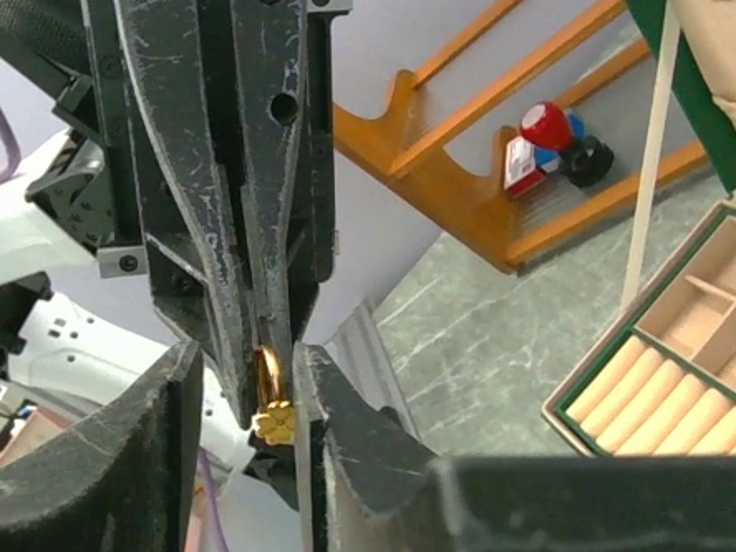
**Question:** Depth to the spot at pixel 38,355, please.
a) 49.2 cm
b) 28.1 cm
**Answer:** a

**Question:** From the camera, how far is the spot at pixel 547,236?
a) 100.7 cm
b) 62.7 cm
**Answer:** b

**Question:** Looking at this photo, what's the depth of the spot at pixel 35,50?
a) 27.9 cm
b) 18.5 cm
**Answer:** a

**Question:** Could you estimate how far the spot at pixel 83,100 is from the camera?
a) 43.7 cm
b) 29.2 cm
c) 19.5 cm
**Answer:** b

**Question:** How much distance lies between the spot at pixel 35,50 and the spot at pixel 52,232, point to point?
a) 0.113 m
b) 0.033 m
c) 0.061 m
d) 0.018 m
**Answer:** a

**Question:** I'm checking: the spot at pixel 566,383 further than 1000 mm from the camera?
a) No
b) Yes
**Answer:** a

